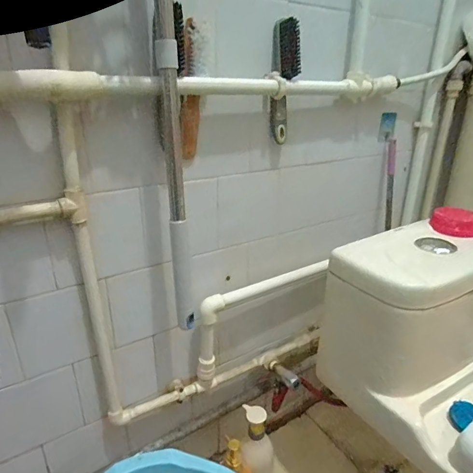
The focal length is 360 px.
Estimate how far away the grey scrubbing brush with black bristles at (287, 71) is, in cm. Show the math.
Edge pixels: (289, 16), (282, 144)
Real size ≈ 23.8 cm
Size in pixels = √((289 − 282)² + (144 − 16)²) = 128 px
Depth = focal length × real size ÷ size in pixels = 360 × 23.8 ÷ 128 = 66.9 cm
